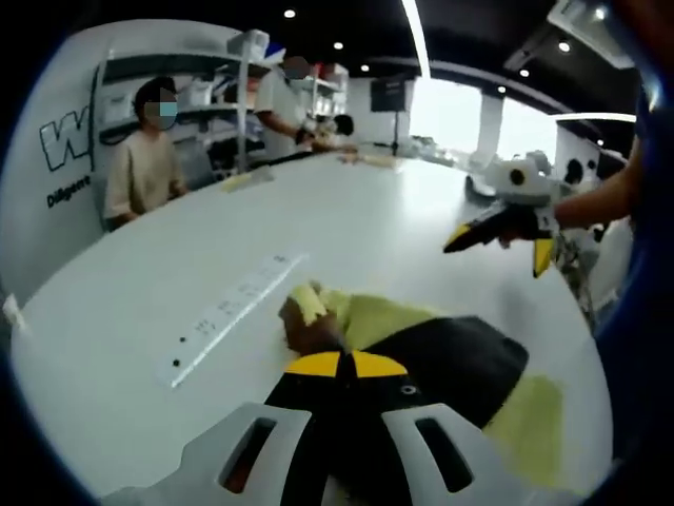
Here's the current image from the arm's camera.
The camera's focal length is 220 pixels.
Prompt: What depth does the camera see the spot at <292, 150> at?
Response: 55.1 inches

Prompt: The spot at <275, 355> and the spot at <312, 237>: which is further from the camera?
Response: the spot at <312, 237>

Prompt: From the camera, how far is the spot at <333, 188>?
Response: 29.5 inches

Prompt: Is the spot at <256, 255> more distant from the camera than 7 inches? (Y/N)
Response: Y

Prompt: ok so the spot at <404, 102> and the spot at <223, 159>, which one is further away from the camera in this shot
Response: the spot at <223, 159>

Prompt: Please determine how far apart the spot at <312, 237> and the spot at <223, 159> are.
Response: 83.8 inches

